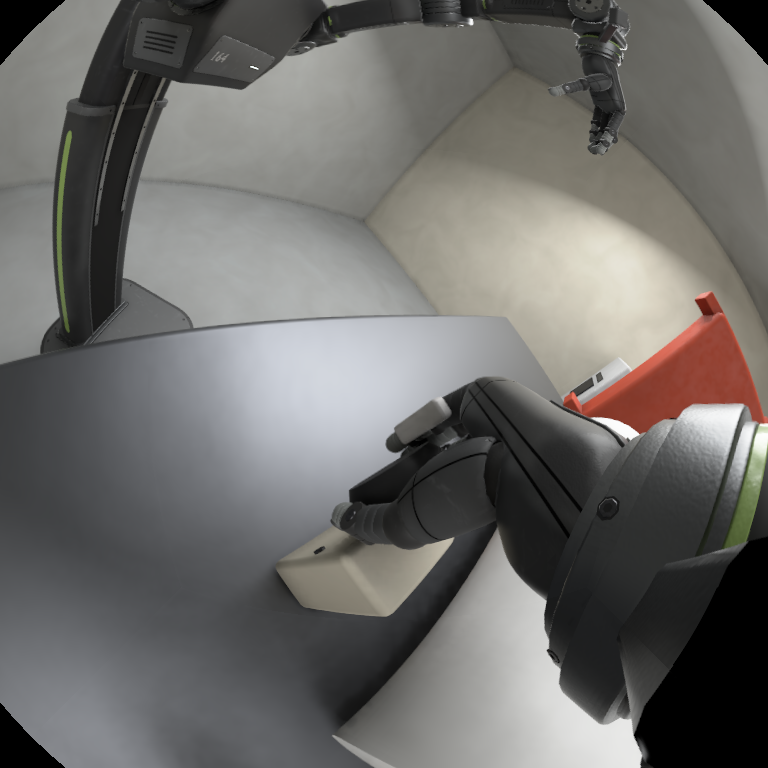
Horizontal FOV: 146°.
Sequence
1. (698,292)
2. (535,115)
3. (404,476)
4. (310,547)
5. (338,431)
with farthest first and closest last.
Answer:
(535,115), (698,292), (338,431), (310,547), (404,476)

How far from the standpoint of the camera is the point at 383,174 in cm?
258.7

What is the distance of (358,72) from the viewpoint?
137.8cm

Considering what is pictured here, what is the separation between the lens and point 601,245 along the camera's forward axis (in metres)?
1.804

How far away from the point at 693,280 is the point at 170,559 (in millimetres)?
3005

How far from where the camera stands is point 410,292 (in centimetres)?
272.8

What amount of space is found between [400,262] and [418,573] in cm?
315.9

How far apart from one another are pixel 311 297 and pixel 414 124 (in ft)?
6.923

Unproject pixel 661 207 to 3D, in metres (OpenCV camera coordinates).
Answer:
(2.231, -1.419, 1.367)

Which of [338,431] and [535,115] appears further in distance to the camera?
[535,115]

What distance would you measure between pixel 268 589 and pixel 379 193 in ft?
11.371

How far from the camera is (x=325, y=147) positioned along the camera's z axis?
1963 millimetres

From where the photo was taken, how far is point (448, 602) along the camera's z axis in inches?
10.33

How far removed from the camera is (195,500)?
7.17 inches

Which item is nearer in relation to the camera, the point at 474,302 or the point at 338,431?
the point at 338,431

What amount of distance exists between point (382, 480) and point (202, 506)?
15.6 centimetres

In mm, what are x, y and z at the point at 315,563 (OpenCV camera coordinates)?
(-38, 100, 145)

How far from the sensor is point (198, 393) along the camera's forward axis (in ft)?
0.752

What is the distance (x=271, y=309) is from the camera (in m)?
1.461

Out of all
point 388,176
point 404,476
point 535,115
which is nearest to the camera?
point 404,476

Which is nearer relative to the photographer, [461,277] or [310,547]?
[310,547]

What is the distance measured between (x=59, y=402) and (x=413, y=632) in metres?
0.368

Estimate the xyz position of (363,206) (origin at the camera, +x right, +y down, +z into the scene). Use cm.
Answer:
(-22.5, -194.8, 290.3)
